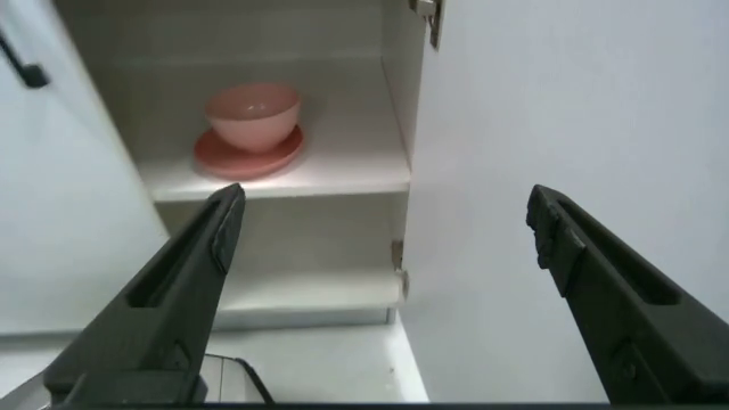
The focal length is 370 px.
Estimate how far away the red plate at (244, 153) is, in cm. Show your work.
Real size ≈ 15.3 cm
Edge pixels: (195, 155), (299, 152)
Size in the image = √((299 − 195)² + (155 − 152)²) = 104 px
Depth = focal length × real size ÷ size in the image = 370 × 15.3 ÷ 104 = 54.4 cm
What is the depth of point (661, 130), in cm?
15.6
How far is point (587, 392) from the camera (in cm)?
23.6
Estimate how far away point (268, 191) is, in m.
0.51
